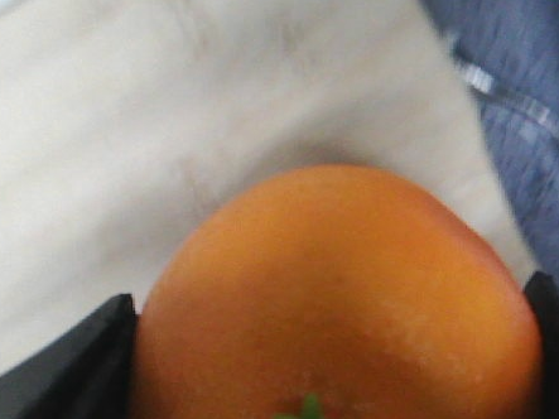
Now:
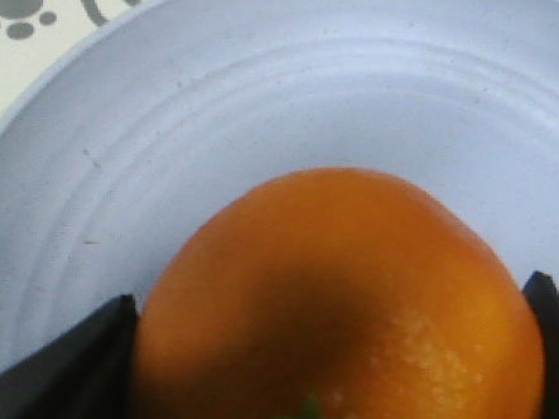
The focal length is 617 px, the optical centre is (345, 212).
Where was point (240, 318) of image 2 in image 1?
moved
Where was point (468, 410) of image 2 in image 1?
moved
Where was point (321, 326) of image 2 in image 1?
moved
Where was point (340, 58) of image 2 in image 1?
out of view
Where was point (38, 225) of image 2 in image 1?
out of view
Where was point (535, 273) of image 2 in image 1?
on the gripper
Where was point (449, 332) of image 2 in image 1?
moved
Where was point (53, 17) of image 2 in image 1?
out of view
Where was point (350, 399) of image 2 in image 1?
moved
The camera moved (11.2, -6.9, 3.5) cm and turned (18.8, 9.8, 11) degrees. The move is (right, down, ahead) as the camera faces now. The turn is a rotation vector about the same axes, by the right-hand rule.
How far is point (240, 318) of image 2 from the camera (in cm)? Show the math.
Match in image 1: it moved, so can't triangulate
Depth by eye ≈ 8.9 cm
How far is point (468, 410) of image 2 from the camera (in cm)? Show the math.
Match in image 1: it moved, so can't triangulate
Depth by eye ≈ 8.5 cm
